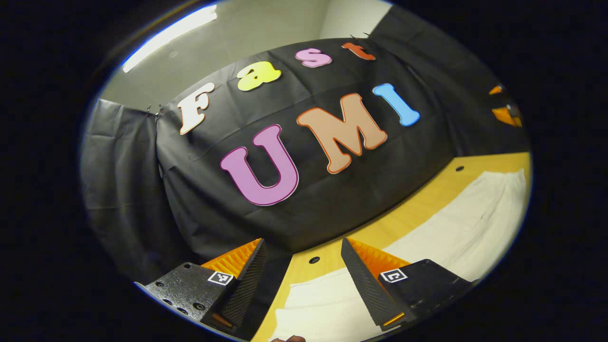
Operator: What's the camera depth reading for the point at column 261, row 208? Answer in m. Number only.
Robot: 0.646
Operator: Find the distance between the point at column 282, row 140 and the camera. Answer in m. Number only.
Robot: 0.616
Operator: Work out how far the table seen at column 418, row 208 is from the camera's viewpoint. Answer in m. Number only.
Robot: 0.507
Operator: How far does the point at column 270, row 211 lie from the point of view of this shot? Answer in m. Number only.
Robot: 0.644
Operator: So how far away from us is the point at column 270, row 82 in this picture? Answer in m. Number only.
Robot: 0.614
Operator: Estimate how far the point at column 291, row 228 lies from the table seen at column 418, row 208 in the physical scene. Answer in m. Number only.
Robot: 0.580
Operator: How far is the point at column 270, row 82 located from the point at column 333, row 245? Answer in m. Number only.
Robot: 0.959
